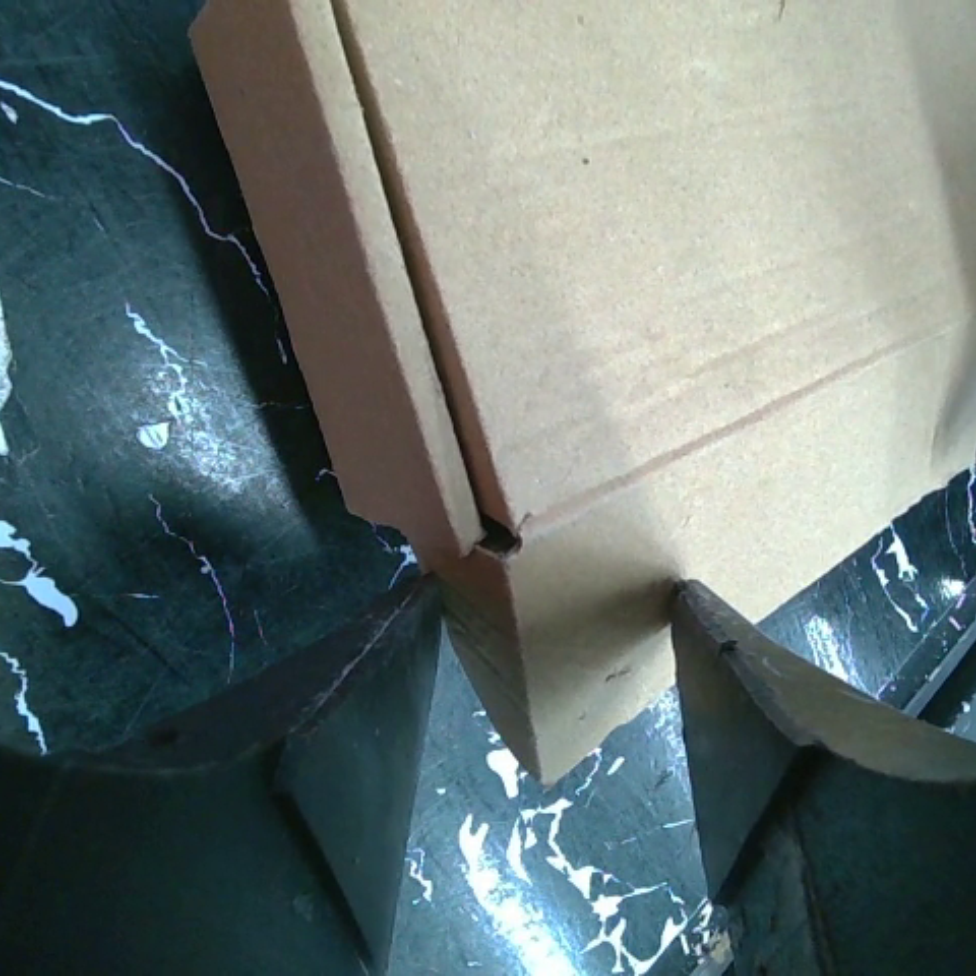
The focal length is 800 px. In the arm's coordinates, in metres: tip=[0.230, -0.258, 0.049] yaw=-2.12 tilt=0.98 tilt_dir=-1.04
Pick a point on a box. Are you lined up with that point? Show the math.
Box: at (647, 283)
Where the gripper would land if lowered straight down: (551, 598)
Gap right in the image ≈ 0.005 m
Gap up in the image ≈ 0.056 m
Image right, in the arm's axes = (cos(yaw), sin(yaw)) = (cos(-2.12), sin(-2.12)) = (-0.522, -0.853)
Image up, in the arm's axes = (-sin(yaw), cos(yaw)) = (0.853, -0.522)
Move = gap right × image right + gap up × image up = 0.005 × (-0.522, -0.853) + 0.056 × (0.853, -0.522) = (0.045, -0.033) m
Target = tip + move = (0.230, -0.258) + (0.045, -0.033) = (0.275, -0.291) m
Distance to move = √(0.045² + (-0.033)²) = 0.056 m
Lined up (within 0.02 m)? 0.056 ≥ 0.02, so no
